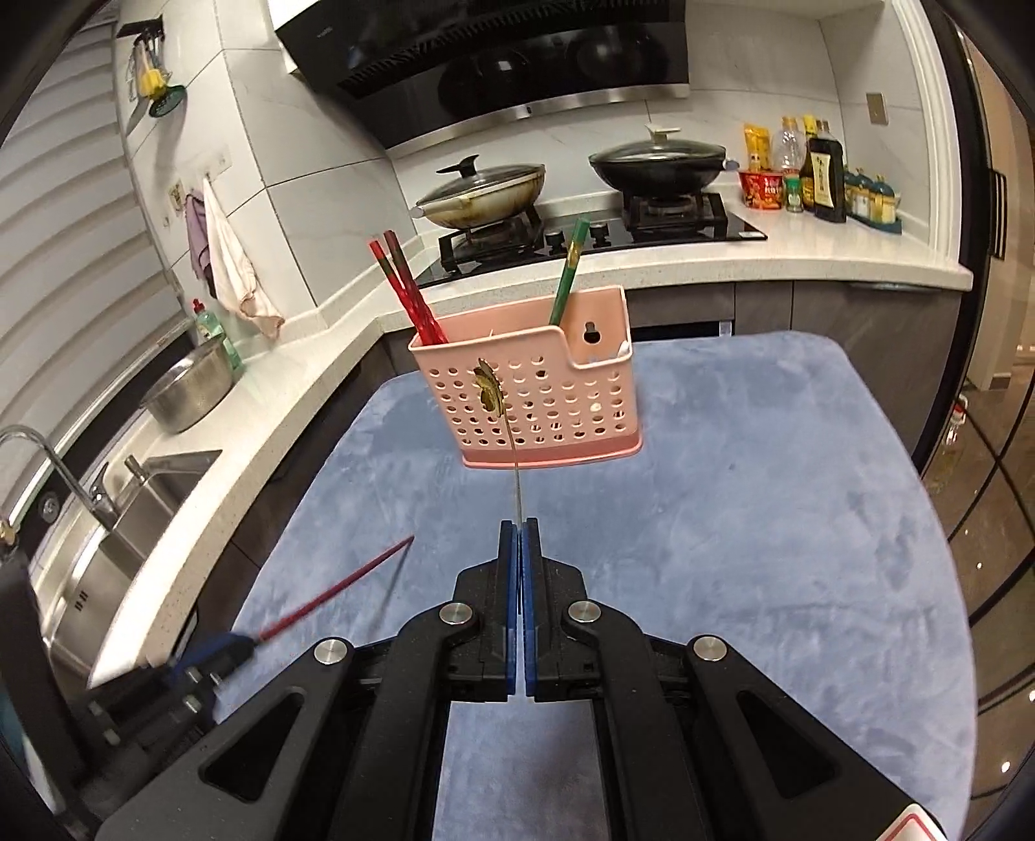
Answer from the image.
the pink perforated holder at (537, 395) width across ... 18.0 centimetres
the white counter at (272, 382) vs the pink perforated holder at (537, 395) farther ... the white counter
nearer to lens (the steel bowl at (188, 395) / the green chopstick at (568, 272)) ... the green chopstick
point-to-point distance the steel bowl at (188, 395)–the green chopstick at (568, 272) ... 78.6 centimetres
